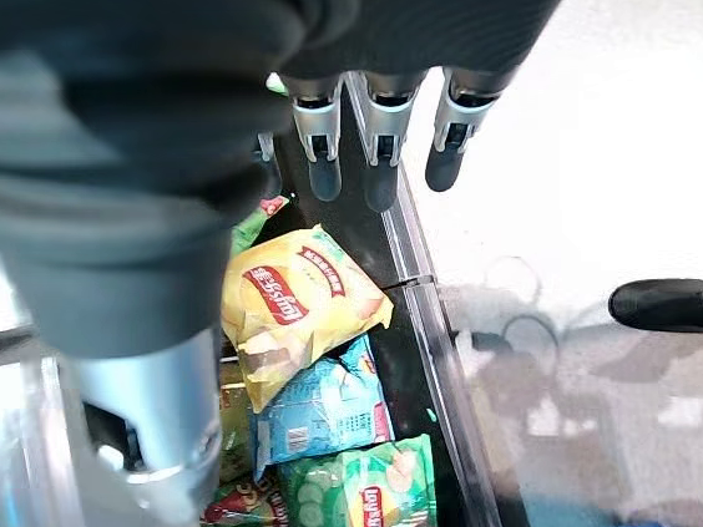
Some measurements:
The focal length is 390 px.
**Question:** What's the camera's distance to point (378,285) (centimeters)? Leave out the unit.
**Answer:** 60.6

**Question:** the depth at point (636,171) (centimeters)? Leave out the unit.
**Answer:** 61.0

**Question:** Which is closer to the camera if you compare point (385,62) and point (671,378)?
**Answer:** point (385,62)

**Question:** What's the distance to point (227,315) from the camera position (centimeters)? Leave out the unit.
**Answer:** 44.5

